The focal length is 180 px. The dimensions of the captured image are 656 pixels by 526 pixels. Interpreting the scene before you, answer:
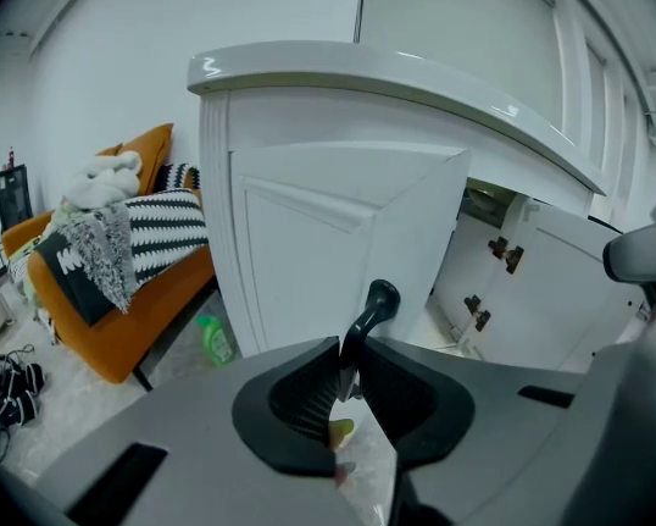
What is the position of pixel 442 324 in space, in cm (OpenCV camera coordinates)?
(37.5, 21.3, 53.8)

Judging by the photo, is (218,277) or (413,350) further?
(218,277)

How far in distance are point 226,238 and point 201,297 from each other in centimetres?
78.8

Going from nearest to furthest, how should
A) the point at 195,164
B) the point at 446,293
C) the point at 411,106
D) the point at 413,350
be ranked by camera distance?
the point at 413,350
the point at 411,106
the point at 446,293
the point at 195,164

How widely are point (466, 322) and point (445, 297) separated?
0.14m

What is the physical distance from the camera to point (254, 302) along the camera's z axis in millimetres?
349

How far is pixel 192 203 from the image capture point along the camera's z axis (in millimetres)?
586

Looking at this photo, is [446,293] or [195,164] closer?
[446,293]

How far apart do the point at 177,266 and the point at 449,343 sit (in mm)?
944

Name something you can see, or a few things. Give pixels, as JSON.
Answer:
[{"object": "white panel", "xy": [326, 255]}]

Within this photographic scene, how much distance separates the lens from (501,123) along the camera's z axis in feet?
0.52

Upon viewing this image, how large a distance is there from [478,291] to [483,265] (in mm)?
72

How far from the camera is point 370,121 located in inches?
8.03

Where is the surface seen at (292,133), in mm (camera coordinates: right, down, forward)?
(-53, -175, 216)

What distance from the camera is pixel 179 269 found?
0.60 m

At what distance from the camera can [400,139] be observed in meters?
0.21

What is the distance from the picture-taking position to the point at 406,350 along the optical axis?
0.08 metres

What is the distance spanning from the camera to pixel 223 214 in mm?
272
